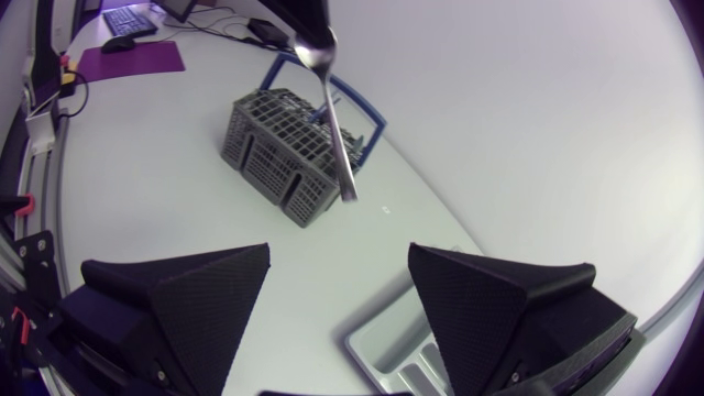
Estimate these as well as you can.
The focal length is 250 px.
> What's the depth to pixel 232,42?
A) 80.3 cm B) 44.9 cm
A
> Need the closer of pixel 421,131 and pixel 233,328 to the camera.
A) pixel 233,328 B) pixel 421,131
A
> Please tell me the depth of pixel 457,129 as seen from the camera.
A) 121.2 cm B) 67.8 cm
B
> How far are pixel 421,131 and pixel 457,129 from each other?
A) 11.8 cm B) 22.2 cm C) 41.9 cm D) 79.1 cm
A
